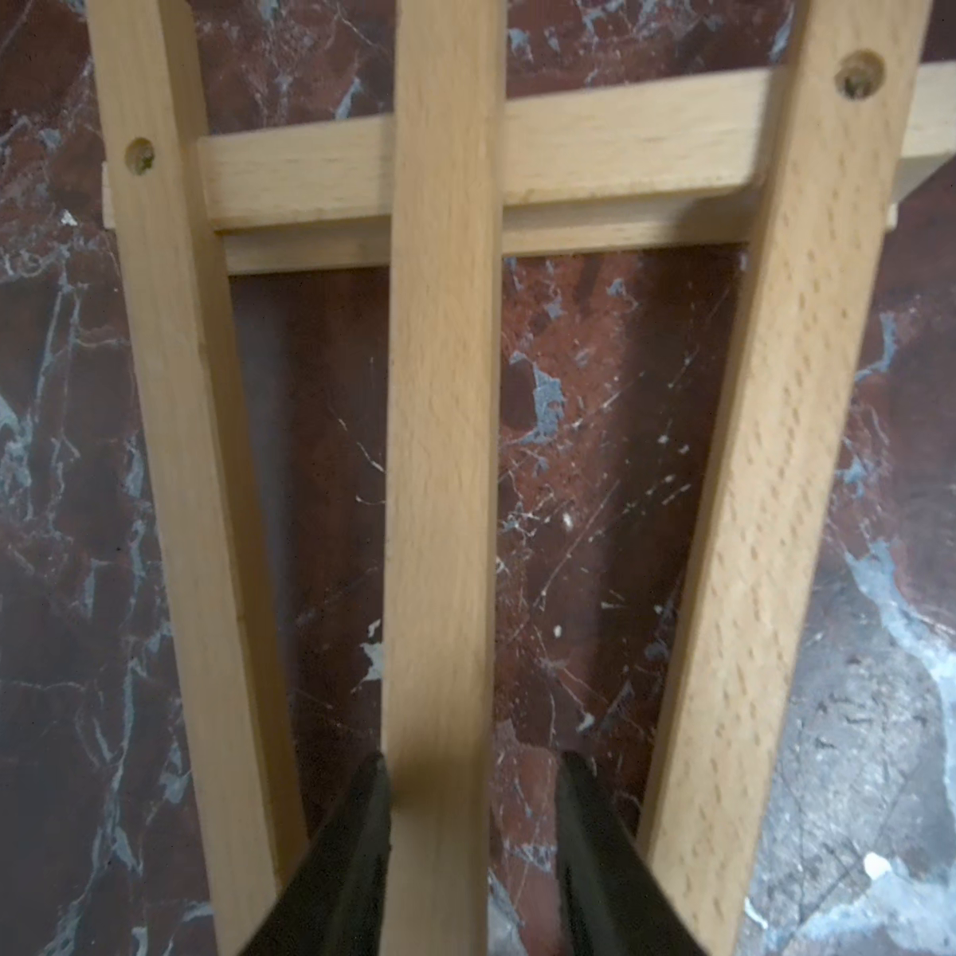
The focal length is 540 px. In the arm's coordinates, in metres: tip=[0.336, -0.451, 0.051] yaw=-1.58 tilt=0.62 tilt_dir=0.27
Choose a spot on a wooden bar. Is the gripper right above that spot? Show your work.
Wooden bar: at (798, 327)
Going straight down, the gripper lands at: (474, 777)
Error right in the picture ≈ 0.058 m
Error up in the picture ≈ 0.074 m
Picture right, in the arm's axes = (cos(yaw), sin(yaw)) = (cos(-1.58), sin(-1.58)) = (-0.009, -1.000)
Picture up, in the arm's axes = (-sin(yaw), cos(yaw)) = (1.000, -0.009)
Move = error right × picture right + error up × picture up = 0.058 × (-0.009, -1.000) + 0.074 × (1.000, -0.009) = (0.073, -0.059) m
Goal = tip + move = (0.336, -0.451) + (0.073, -0.059) = (0.409, -0.510) m
Distance to move = √(0.073² + (-0.059)²) = 0.094 m
Lined up (within 0.02 m)? 0.094 ≥ 0.02, so no
